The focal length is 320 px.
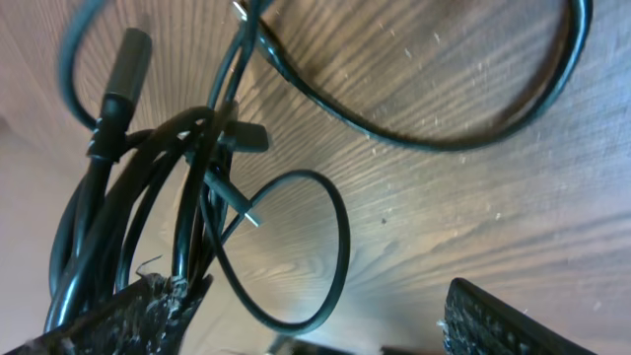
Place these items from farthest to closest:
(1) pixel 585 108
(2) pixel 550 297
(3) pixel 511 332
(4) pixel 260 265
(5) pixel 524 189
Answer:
(4) pixel 260 265, (2) pixel 550 297, (5) pixel 524 189, (1) pixel 585 108, (3) pixel 511 332

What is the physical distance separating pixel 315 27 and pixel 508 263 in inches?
6.87

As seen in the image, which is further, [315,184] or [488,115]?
[315,184]

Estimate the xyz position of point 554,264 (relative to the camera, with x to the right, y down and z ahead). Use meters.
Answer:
(0.133, 0.049, 0.173)

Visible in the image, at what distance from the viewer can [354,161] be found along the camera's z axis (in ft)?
0.636

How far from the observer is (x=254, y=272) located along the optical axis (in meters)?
0.511

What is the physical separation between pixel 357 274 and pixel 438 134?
0.203m

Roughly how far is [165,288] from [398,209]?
154 millimetres

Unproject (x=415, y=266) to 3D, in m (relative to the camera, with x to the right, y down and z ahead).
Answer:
(0.080, 0.071, 0.248)

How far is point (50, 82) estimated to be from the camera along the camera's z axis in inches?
13.83

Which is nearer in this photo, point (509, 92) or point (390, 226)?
point (509, 92)

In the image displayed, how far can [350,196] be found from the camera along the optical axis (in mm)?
223

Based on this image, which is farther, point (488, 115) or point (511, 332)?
point (488, 115)

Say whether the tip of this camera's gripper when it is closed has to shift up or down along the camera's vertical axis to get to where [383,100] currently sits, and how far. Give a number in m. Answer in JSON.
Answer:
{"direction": "up", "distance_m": 0.071}

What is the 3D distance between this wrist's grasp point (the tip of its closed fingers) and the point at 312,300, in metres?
0.395

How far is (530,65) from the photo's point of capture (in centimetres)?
11.0

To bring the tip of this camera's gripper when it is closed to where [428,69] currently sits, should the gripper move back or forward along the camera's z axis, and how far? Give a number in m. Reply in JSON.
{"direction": "forward", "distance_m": 0.035}

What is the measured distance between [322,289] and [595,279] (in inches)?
11.34

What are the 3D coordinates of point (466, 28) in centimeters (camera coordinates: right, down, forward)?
(5.4, -5.2, 11.2)

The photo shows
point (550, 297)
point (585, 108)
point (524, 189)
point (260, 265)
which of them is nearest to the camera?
point (585, 108)

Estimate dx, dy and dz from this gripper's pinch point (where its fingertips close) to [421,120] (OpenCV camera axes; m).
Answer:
(0.051, -0.061, 0.054)

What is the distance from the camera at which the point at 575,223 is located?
148 millimetres

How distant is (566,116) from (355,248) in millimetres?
188

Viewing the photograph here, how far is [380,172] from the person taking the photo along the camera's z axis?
189 millimetres

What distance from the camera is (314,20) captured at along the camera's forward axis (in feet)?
0.456

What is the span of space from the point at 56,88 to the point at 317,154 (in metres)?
0.335

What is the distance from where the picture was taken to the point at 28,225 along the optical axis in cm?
64.2
